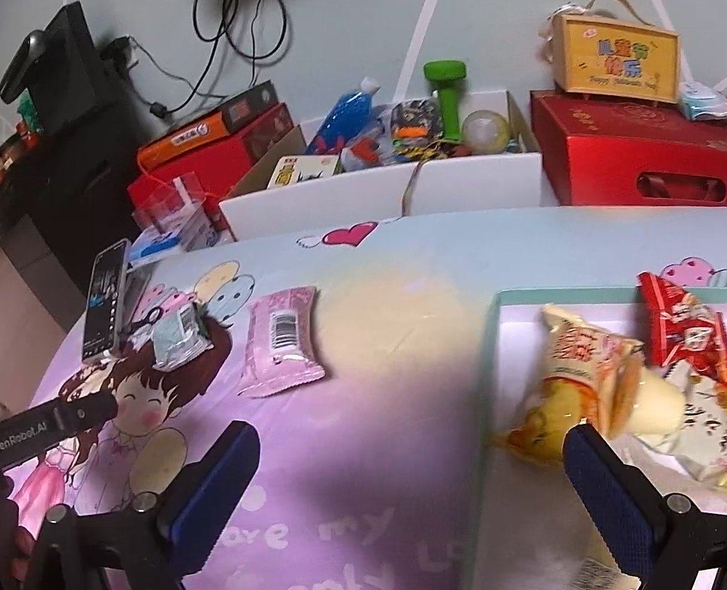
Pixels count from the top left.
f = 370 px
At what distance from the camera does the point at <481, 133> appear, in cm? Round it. around 41 centimeters
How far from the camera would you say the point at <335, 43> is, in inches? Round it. around 22 inches
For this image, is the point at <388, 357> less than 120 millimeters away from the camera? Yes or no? no
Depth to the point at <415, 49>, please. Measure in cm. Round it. around 54 centimeters
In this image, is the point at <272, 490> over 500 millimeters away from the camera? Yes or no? no
